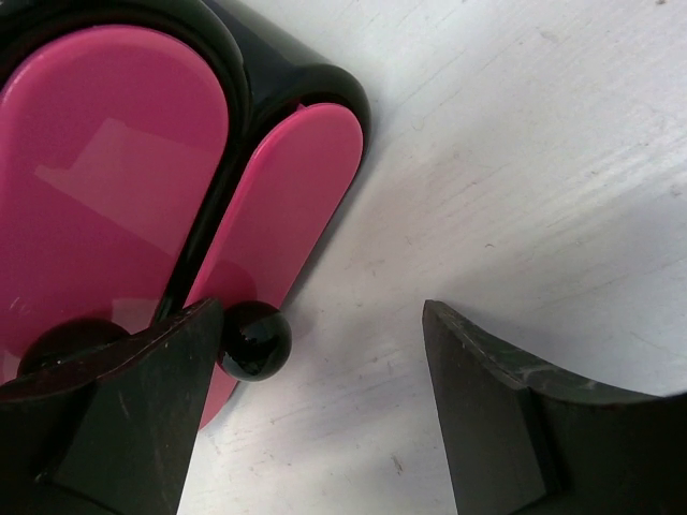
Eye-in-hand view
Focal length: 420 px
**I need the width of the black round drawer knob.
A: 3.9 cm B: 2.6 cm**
B

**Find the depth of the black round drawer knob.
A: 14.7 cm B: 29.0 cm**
A

